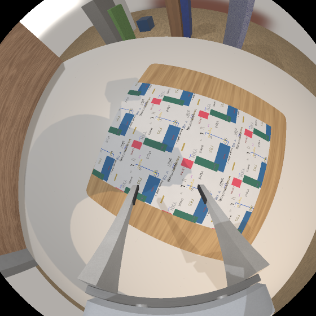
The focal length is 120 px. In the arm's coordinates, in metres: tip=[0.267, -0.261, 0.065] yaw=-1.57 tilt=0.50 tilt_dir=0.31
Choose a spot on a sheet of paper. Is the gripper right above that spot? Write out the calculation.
Sheet of paper: at (185, 153)
Spot straight below the gripper: (171, 184)
Error right in the picture ≈ 0.023 m
Error up in the picture ≈ 0.047 m
Picture right, in the arm's axes = (cos(yaw), sin(yaw)) = (cos(-1.57), sin(-1.57)) = (0.001, -1.000)
Picture up, in the arm's axes = (-sin(yaw), cos(yaw)) = (1.000, 0.001)
Move = error right × picture right + error up × picture up = 0.023 × (0.001, -1.000) + 0.047 × (1.000, 0.001) = (0.047, -0.023) m
New position = tip + move = (0.267, -0.261) + (0.047, -0.023) = (0.314, -0.284) m
Length of the move = √(0.047² + (-0.023)²) = 0.052 m
Lined up (within 0.02 m)? 0.052 ≥ 0.02, so no
